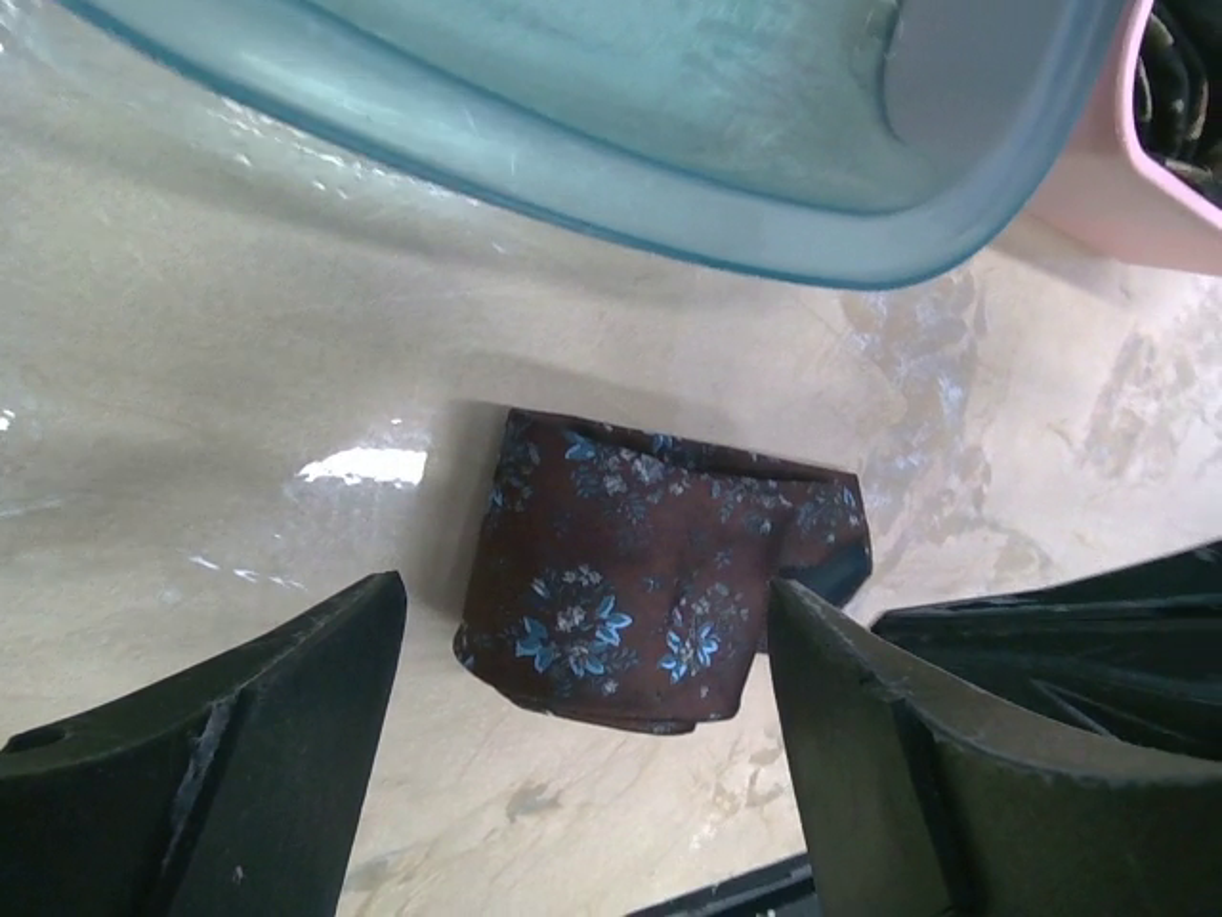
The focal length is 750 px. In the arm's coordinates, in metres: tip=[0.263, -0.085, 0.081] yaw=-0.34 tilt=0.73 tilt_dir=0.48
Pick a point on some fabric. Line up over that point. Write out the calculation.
Fabric: at (631, 553)
Where the gripper would land: (487, 508)
Offset right in the picture ≈ 0.026 m
Offset up in the picture ≈ -0.009 m
Picture right, in the arm's axes = (cos(yaw), sin(yaw)) = (cos(-0.34), sin(-0.34)) = (0.943, -0.333)
Picture up, in the arm's axes = (-sin(yaw), cos(yaw)) = (0.333, 0.943)
Move = offset right × picture right + offset up × picture up = 0.026 × (0.943, -0.333) + (-0.009) × (0.333, 0.943) = (0.022, -0.017) m
New position = tip + move = (0.263, -0.085) + (0.022, -0.017) = (0.285, -0.102) m
Distance to move = √(0.022² + (-0.017)²) = 0.028 m
Lined up before moving (within 0.02 m)? 0.028 ≥ 0.02, so no
